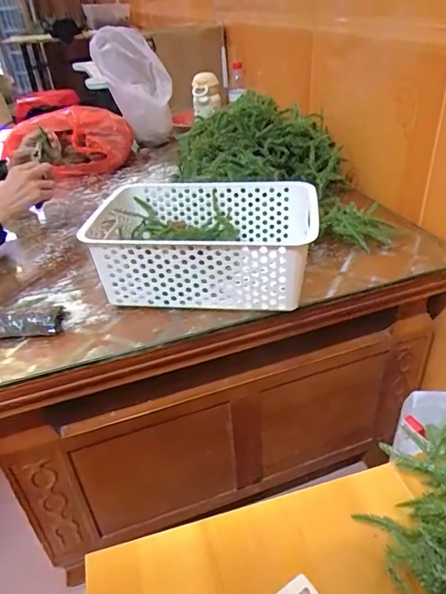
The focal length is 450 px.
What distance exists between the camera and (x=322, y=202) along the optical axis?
89.0 centimetres

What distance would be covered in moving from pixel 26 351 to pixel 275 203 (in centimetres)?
42.9

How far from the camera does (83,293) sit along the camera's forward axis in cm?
69.8

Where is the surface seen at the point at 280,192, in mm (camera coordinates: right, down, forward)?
(91, -165, 714)

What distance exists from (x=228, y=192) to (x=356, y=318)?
28.6cm

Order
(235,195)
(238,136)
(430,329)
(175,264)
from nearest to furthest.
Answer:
(175,264) < (235,195) < (430,329) < (238,136)

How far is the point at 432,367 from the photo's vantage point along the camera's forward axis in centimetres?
85.0

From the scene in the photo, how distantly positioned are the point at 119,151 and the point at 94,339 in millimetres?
747

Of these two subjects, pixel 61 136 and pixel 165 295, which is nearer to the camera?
pixel 165 295

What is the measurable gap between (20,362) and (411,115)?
755 mm

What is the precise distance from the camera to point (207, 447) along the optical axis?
0.78m

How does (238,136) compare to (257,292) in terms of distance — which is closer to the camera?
(257,292)

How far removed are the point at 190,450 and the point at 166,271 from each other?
339 millimetres

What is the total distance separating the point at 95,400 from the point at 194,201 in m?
0.36

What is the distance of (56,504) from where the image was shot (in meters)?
0.72

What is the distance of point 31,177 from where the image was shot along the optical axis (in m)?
0.82

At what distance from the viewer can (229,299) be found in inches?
24.28

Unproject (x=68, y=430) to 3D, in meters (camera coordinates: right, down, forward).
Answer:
(-0.225, 0.195, 0.659)

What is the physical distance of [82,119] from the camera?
1.37 meters

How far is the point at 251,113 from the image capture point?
963 mm

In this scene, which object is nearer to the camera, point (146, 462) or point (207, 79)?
point (146, 462)

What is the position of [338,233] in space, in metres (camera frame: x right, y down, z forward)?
(0.193, -0.107, 0.759)

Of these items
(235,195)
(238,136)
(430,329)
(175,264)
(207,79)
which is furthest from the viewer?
(207,79)
